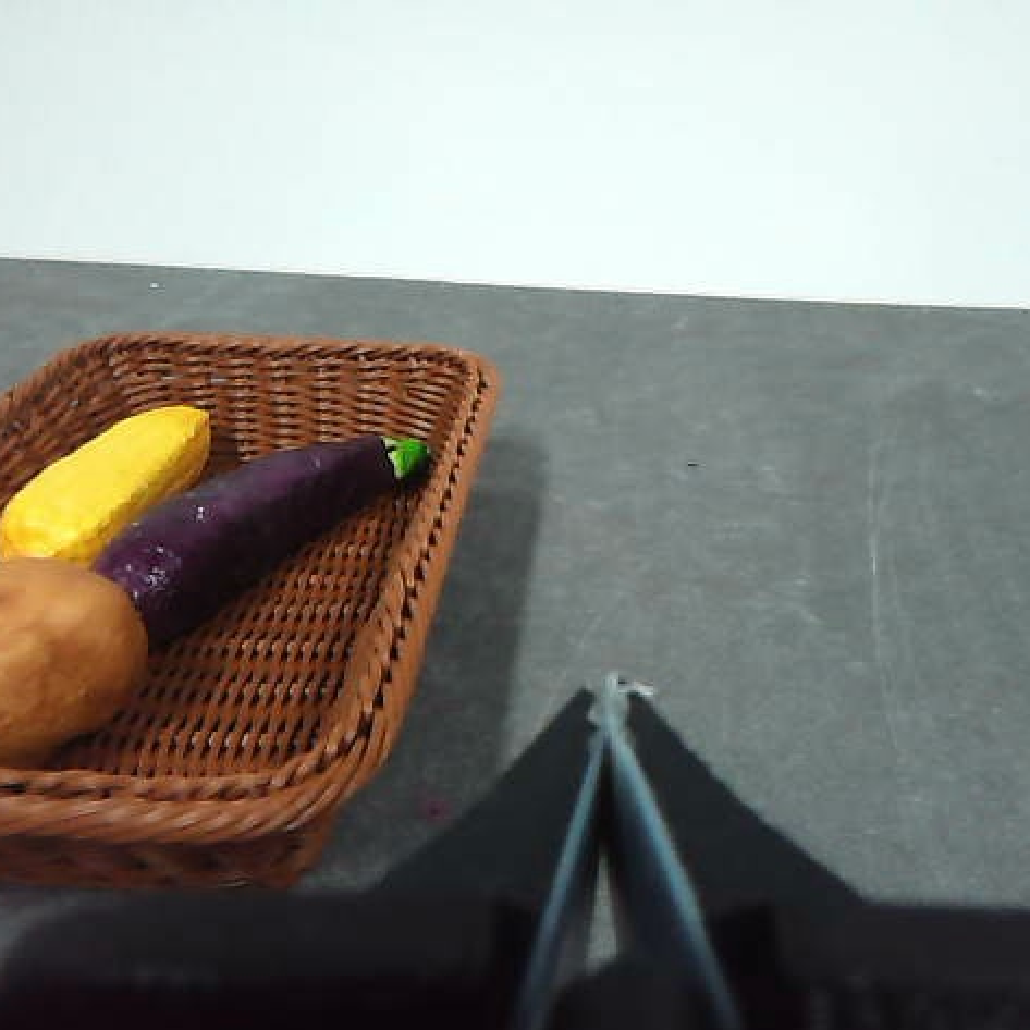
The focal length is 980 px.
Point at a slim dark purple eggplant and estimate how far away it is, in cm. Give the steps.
Location: (242, 530)
Edge pixels: (234, 470), (292, 556)
Size in pixels = sqrt((292 - 234)^2 + (556 - 470)^2) = 104 px
Physical size ≈ 3.9 cm
Distance from the camera = focal length * physical size / size in pixels = 980 * 3.9 / 104 = 36.8 cm
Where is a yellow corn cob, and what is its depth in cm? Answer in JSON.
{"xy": [103, 482], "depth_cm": 35.7}
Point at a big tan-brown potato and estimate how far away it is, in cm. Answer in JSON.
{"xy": [11, 660], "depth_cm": 25.8}
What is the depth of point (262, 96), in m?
0.662
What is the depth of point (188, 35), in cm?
64.1
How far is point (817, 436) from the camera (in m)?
0.540
